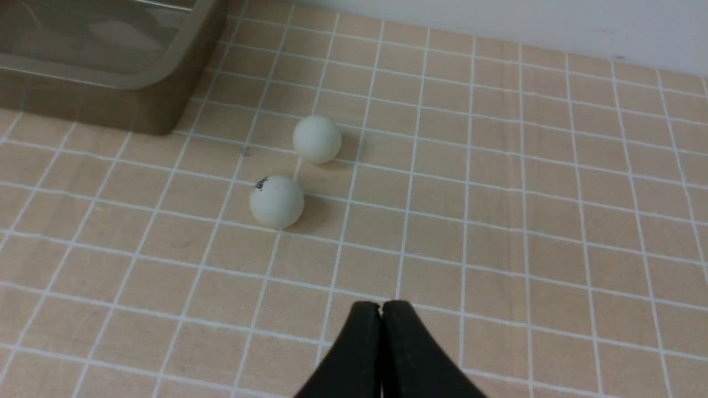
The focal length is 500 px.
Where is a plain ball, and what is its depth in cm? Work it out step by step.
Location: (316, 139)
Edges: (314, 115), (320, 165)
Apparent size = √((320 - 314)² + (165 - 115)²) = 50 px
True size ≈ 4.0 cm
Distance = focal length × true size / apparent size = 500 × 4.0 / 50 = 40.0 cm
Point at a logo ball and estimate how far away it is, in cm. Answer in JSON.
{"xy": [276, 202], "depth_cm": 36.1}
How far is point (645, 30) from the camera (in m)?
0.500
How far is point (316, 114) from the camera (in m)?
0.457
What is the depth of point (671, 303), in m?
0.383
